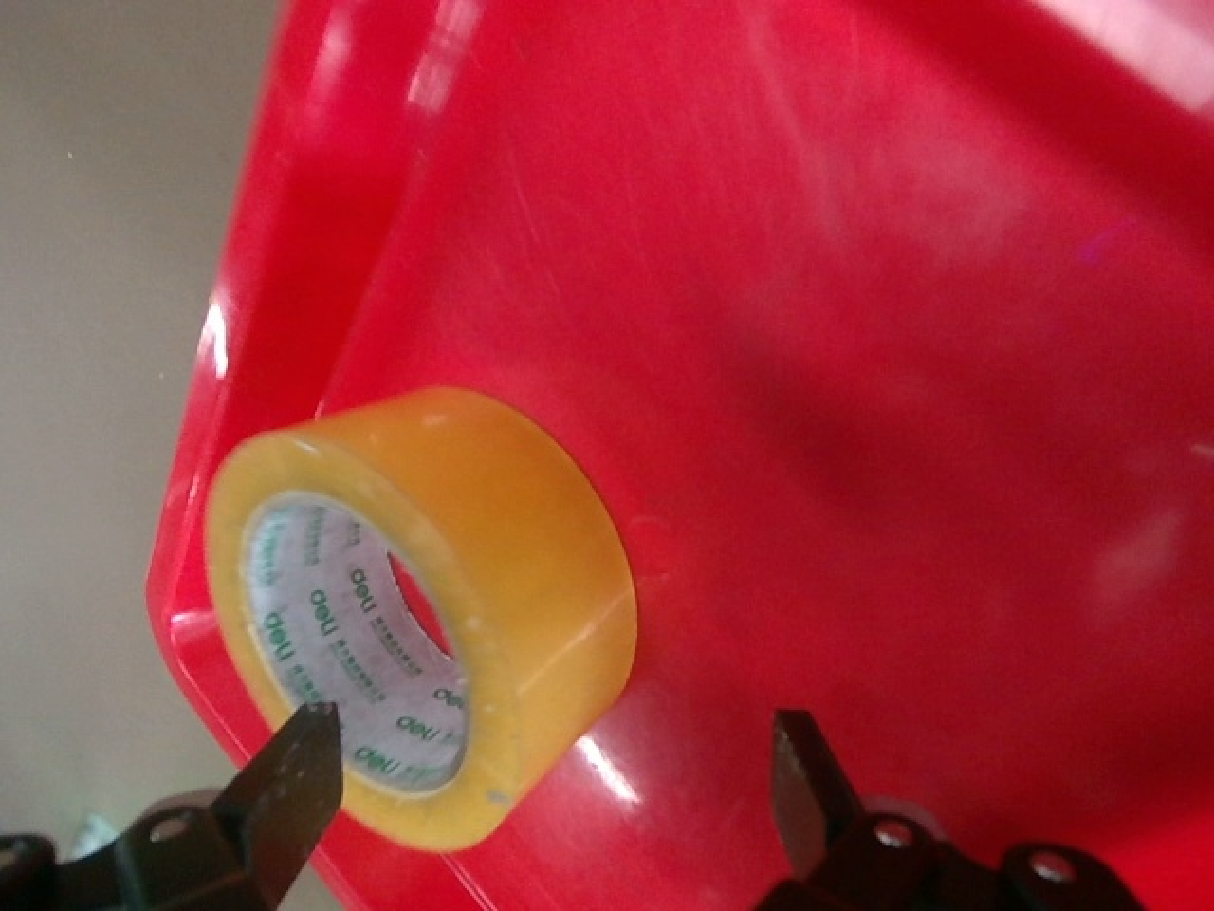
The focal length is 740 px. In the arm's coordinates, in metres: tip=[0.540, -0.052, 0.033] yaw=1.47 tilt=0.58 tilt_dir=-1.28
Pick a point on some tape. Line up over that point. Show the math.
Tape: at (437, 479)
Where the gripper would land: (563, 725)
Offset right in the image ≈ -0.029 m
Offset up in the image ≈ 0.054 m
Image right, in the arm's axes = (cos(yaw), sin(yaw)) = (cos(1.47), sin(1.47)) = (0.101, 0.995)
Image up, in the arm's axes = (-sin(yaw), cos(yaw)) = (-0.995, 0.101)
Move = offset right · image right + offset up · image up = -0.029 · (0.101, 0.995) + 0.054 · (-0.995, 0.101) = (-0.057, -0.023) m
Goal = tip + move = (0.540, -0.052) + (-0.057, -0.023) = (0.483, -0.075) m
Length of the move = √((-0.057)² + (-0.023)²) = 0.061 m
Lined up already (within 0.02 m)? 0.061 ≥ 0.02, so no
